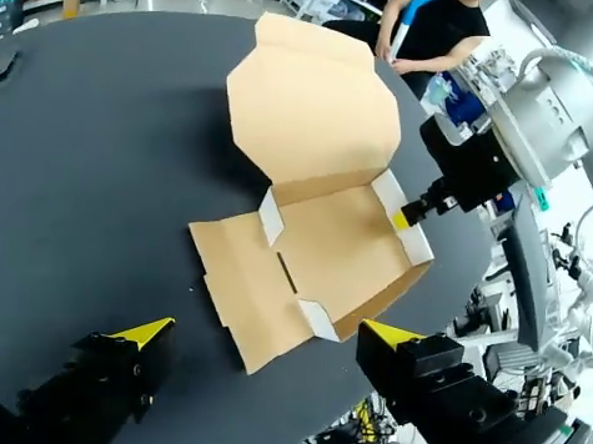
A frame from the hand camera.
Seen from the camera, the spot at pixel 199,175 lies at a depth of 25cm.
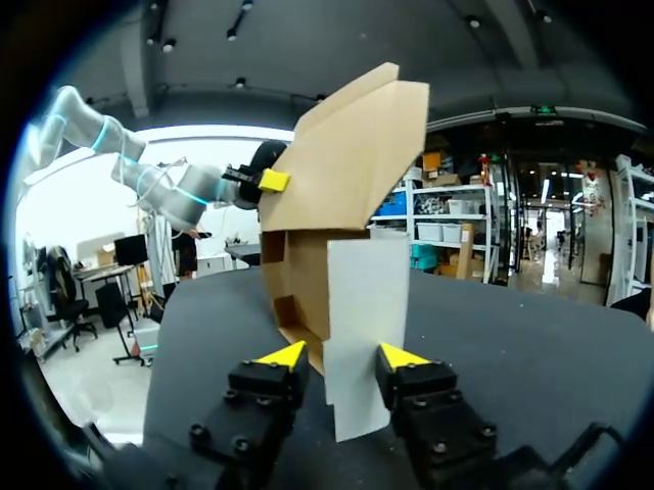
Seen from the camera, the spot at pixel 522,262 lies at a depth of 366cm.
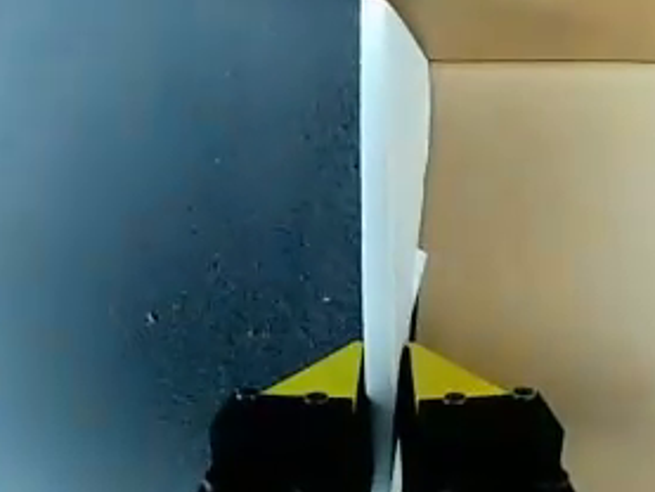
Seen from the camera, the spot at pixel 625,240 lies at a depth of 9cm.
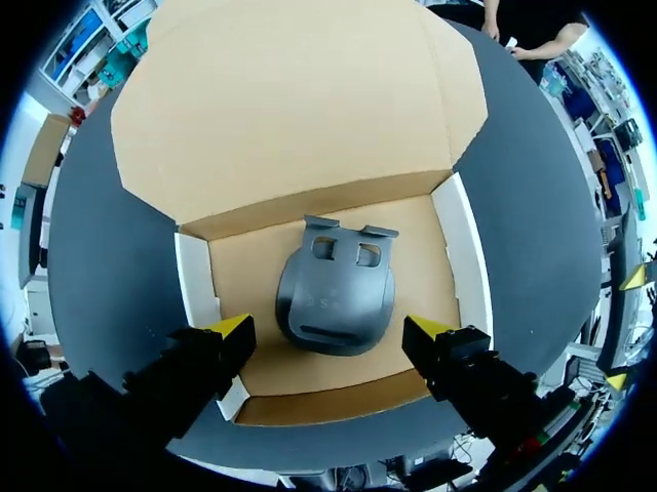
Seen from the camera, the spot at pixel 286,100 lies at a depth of 9cm.
